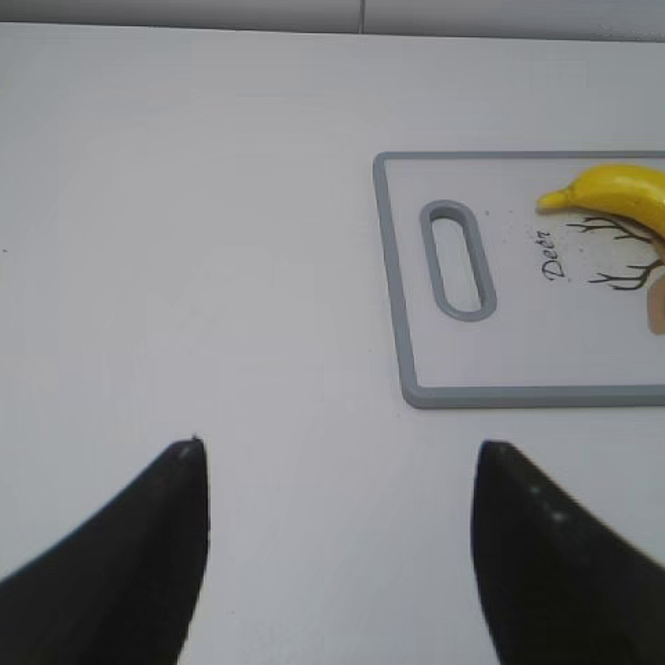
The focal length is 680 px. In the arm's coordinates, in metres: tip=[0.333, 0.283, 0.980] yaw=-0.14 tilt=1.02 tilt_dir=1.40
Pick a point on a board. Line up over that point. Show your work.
Board: at (396, 298)
Spot straight below the gripper: below the image
Gap right in the image ≈ 0.054 m
Gap up in the image ≈ 0.232 m
Image right, in the arm's axes = (cos(yaw), sin(yaw)) = (cos(-0.14), sin(-0.14)) = (0.990, -0.140)
Image up, in the arm's axes = (-sin(yaw), cos(yaw)) = (0.140, 0.990)
Move = gap right × image right + gap up × image up = 0.054 × (0.990, -0.140) + 0.232 × (0.140, 0.990) = (0.086, 0.222) m
Target = tip + move = (0.333, 0.283) + (0.086, 0.222) = (0.419, 0.505) m
Distance to move = √(0.086² + 0.222²) = 0.238 m
Lined up before the move (within 0.02 m)? 0.238 ≥ 0.02, so no
